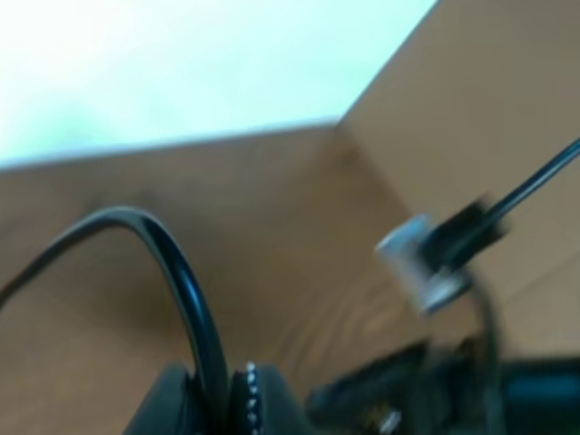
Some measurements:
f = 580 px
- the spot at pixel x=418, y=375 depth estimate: 24.8 centimetres.
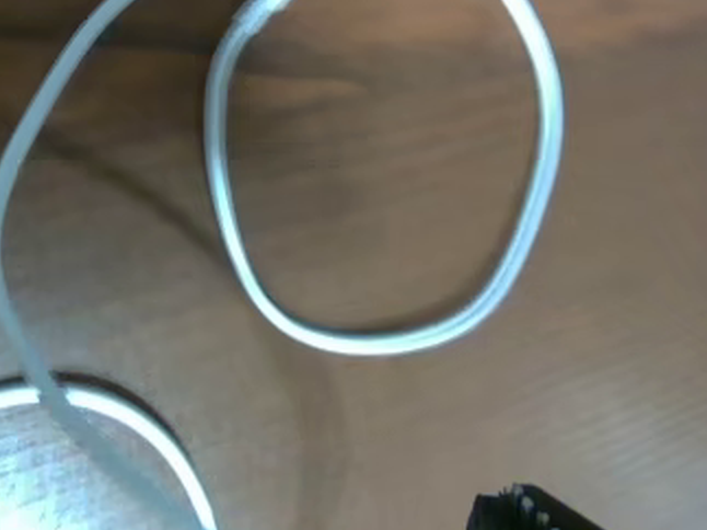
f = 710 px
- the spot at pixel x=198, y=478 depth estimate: 15.4 centimetres.
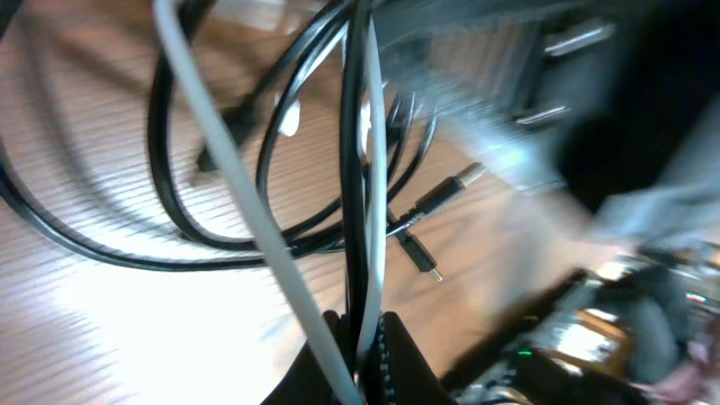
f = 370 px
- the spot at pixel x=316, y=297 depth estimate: 27.1 centimetres.
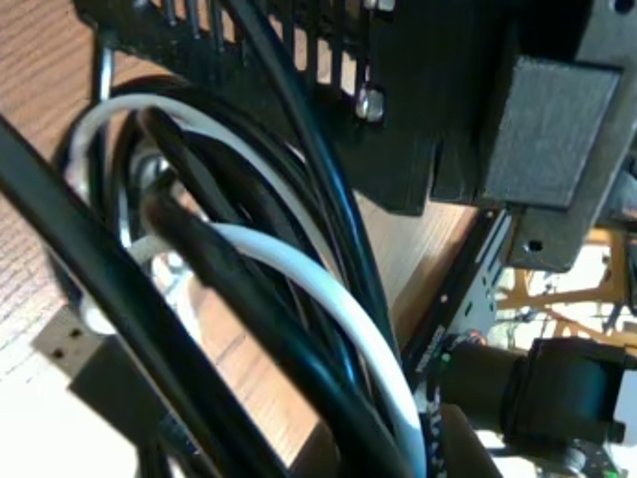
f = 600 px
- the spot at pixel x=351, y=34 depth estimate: 10.0 centimetres.
